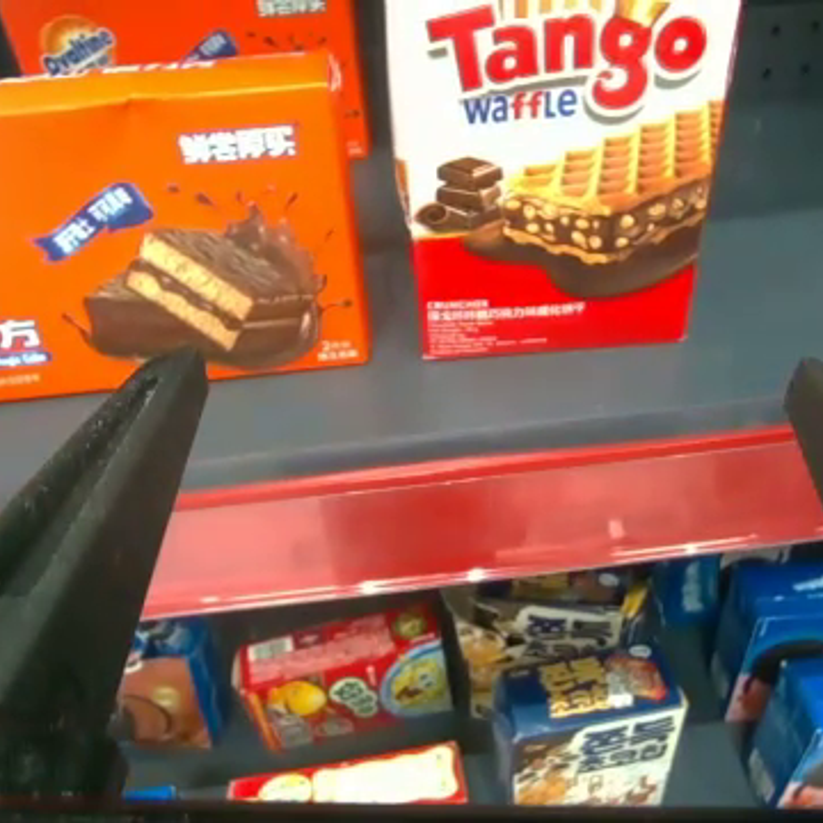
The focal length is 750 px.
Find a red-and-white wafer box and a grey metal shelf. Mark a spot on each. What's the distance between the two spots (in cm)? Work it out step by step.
Red-and-white wafer box: at (563, 172), depth ≈ 23.5 cm
Grey metal shelf: at (620, 515), depth ≈ 25.0 cm
Difference across the image ≈ 11.2 cm
Depth difference = 25.0 - 23.5 = 1.5 cm
Total distance = sqrt(difference across the image^2 + depth difference^2) = sqrt(11.2^2 + 1.5^2) = 11.3 cm
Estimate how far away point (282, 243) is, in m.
0.243
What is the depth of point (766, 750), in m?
0.527
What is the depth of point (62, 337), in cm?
26.3
